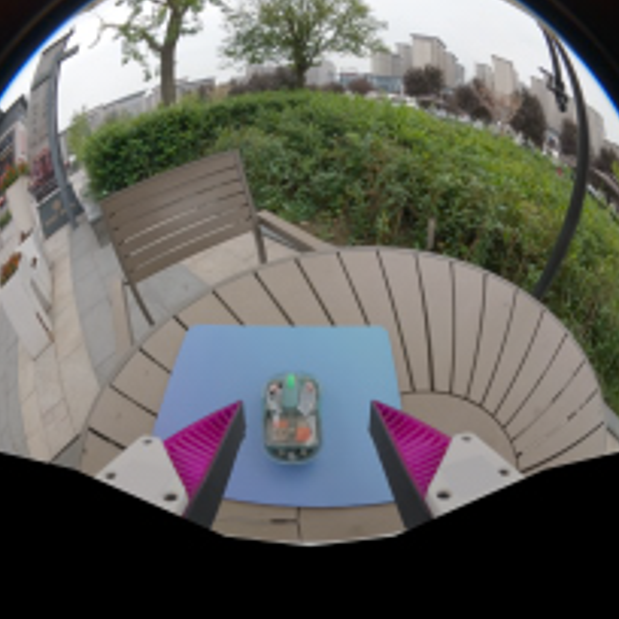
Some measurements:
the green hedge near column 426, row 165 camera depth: 1.437 m
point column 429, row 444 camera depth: 0.100 m
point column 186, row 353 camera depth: 0.307 m
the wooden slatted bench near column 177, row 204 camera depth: 0.686 m
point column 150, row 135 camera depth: 2.033 m
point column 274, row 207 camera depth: 2.075 m
